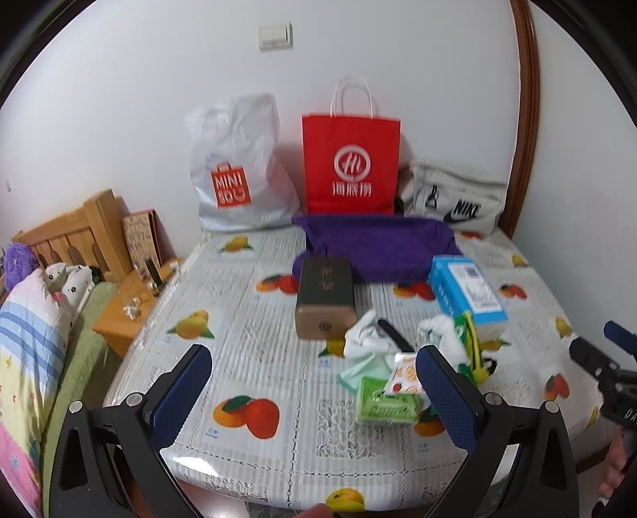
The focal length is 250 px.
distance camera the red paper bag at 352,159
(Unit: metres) 0.522 metres.
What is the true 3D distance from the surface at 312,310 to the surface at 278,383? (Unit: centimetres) 10.6 centimetres.
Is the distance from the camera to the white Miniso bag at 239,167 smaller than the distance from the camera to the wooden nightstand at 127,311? Yep.
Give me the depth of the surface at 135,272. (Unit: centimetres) 76.2 centimetres.
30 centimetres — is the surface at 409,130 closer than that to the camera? Nope.
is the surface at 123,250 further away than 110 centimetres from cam Nope.
